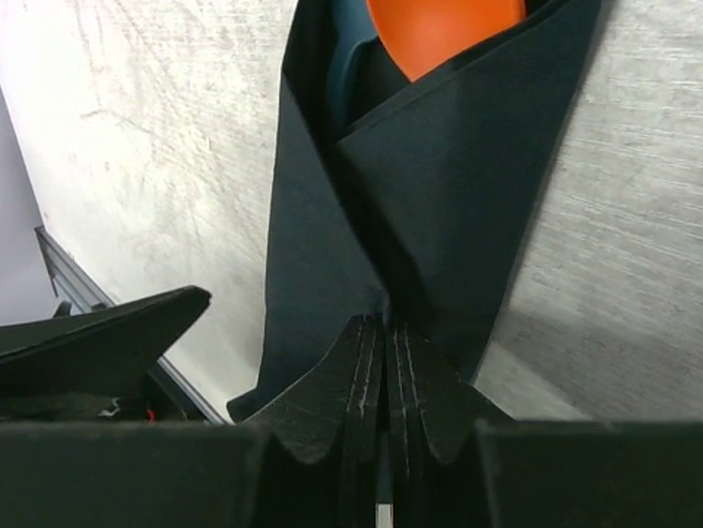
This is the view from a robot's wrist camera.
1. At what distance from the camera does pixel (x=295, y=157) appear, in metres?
roughly 0.152 metres
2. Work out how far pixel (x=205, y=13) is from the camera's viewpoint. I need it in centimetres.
roughly 21.4 centimetres
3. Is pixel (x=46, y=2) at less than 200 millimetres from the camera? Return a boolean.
false
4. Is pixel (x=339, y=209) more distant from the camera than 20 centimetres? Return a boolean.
false
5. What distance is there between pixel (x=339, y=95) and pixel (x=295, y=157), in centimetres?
roughly 2.0 centimetres
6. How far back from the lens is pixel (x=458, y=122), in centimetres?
roughly 11.7 centimetres
